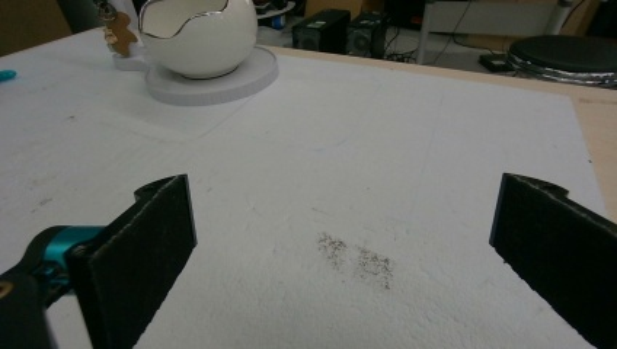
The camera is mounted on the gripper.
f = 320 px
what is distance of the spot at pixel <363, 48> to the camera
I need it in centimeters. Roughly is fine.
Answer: 166 cm
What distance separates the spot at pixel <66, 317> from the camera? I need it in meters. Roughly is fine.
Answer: 0.17 m
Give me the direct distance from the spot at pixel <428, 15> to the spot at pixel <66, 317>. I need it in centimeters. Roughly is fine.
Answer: 182 cm
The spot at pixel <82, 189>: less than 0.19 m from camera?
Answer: No
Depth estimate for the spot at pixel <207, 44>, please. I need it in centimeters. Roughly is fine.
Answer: 33 cm
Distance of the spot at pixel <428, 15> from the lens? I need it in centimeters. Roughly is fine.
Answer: 158 cm
